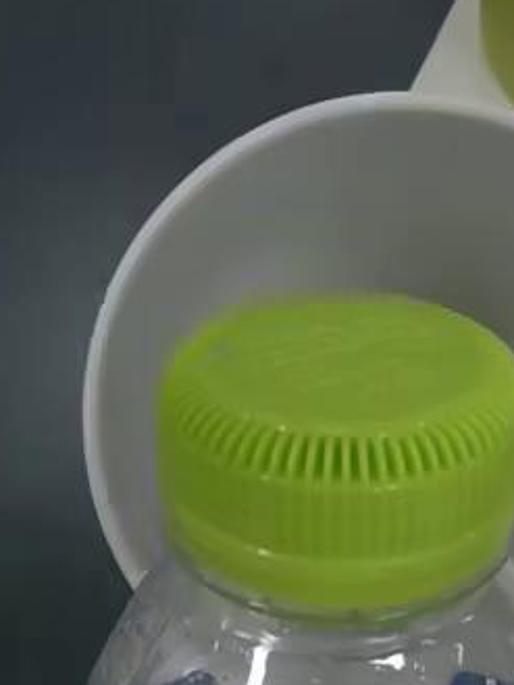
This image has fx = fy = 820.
(1) Who's closer to the camera, the surface at x=57, y=188 or the surface at x=512, y=136?
Solution: The surface at x=512, y=136
(2) Which sits closer to the camera, the surface at x=73, y=230 or the surface at x=132, y=446, in this frame?
Solution: The surface at x=132, y=446
(3) At what distance from the camera does the surface at x=477, y=280 appear (m)?
Solution: ~0.397m
(4) Tell me the distance from the viewpoint to the surface at x=192, y=98. I need it in m.
Solution: ~0.539m
(5) Guess how far the surface at x=354, y=213 is from the lens. I need it in m.
Solution: ~0.353m
(6) What is the direct line distance between the surface at x=132, y=446 and the surface at x=73, y=230 (m)?
Solution: ~0.282m
(7) Estimate how far the surface at x=192, y=98 lies from the surface at x=57, y=188 in the physical scene. I need it in m.
Solution: ~0.103m
(8) How far apart, point to point, are the surface at x=477, y=280 and the surface at x=354, y=213 (m)?
Solution: ~0.082m
